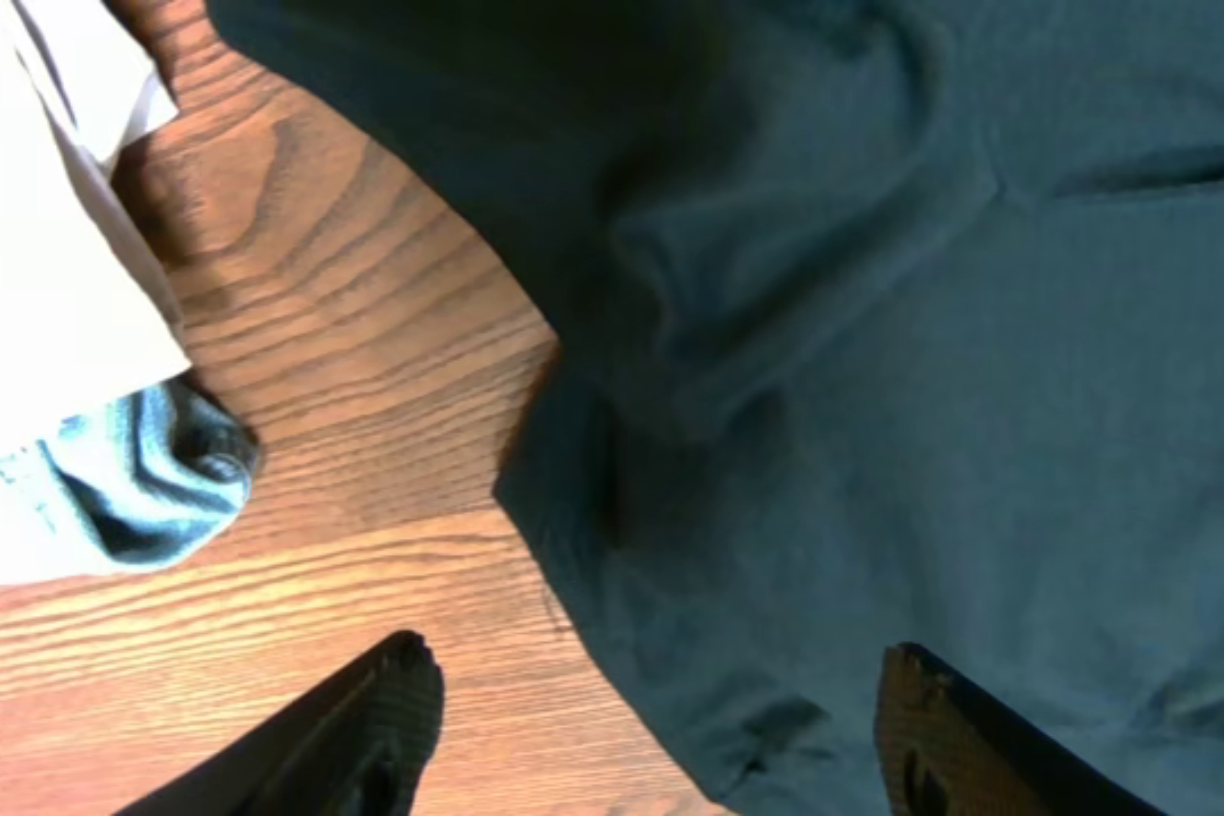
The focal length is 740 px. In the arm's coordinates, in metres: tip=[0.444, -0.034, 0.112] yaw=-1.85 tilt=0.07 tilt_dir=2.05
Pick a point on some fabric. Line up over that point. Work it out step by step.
Fabric: pixel (98, 502)
Where the gripper would land: (677, 333)
Gap right in the image: about -0.154 m
Gap up in the image: about -0.043 m
Image right, in the arm's axes = (cos(yaw), sin(yaw)) = (cos(-1.85), sin(-1.85)) = (-0.276, -0.961)
Image up, in the arm's axes = (-sin(yaw), cos(yaw)) = (0.961, -0.276)
Move = gap right * image right + gap up * image up = -0.154 * (-0.276, -0.961) + (-0.043) * (0.961, -0.276) = (0.001, 0.160) m
Target = tip + move = (0.444, -0.034) + (0.001, 0.160) = (0.445, 0.126) m
Length of the move = sqrt(0.001^2 + 0.160^2) = 0.160 m
Lined up before moving (within 0.02 m)? 0.160 >= 0.02, so no
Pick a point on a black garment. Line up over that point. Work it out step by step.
Black garment: pixel (939, 252)
Where the gripper would land: (677, 333)
Gap right in the image: about 0.064 m
Gap up in the image: about 0.023 m
Image right, in the arm's axes = (cos(yaw), sin(yaw)) = (cos(-1.85), sin(-1.85)) = (-0.276, -0.961)
Image up, in the arm's axes = (-sin(yaw), cos(yaw)) = (0.961, -0.276)
Move = gap right * image right + gap up * image up = 0.064 * (-0.276, -0.961) + 0.023 * (0.961, -0.276) = (0.004, -0.068) m
Target = tip + move = (0.444, -0.034) + (0.004, -0.068) = (0.448, -0.102) m
Length of the move = sqrt(0.004^2 + (-0.068)^2) = 0.068 m
Lined up before moving (within 0.02 m)? 0.068 >= 0.02, so no
